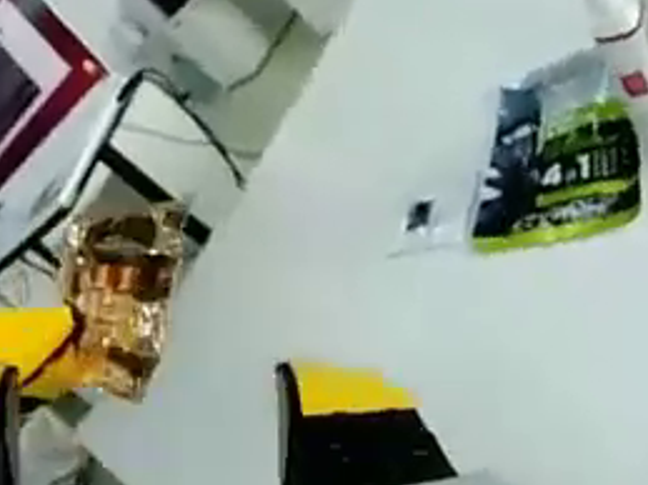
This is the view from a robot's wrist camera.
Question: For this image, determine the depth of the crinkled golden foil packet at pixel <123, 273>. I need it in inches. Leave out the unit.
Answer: 6.2

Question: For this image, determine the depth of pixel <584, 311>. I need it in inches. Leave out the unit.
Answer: 9.7

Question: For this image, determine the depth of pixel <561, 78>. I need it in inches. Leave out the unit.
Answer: 14.0

